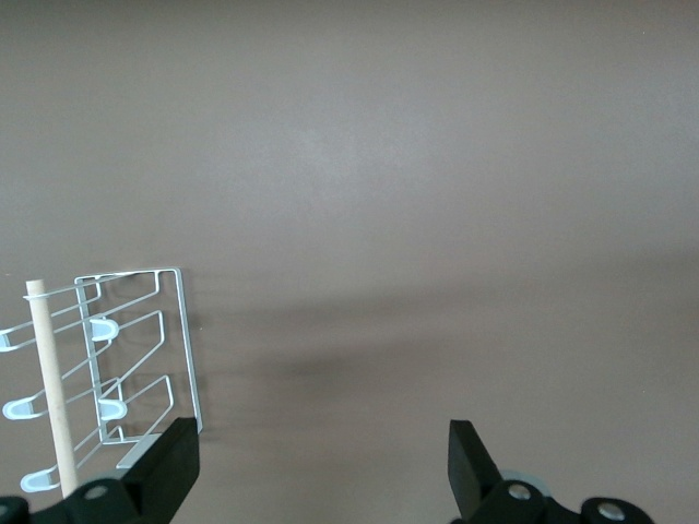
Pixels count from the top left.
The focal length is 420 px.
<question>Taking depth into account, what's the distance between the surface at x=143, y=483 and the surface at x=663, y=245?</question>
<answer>Around 0.636m.</answer>
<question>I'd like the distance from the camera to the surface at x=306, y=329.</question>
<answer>Looks like 0.552m.</answer>
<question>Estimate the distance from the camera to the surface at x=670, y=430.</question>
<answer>Roughly 0.581m from the viewpoint.</answer>
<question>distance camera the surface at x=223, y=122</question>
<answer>I'd estimate 0.514m.</answer>
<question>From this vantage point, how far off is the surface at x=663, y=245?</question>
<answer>About 0.545m from the camera.</answer>
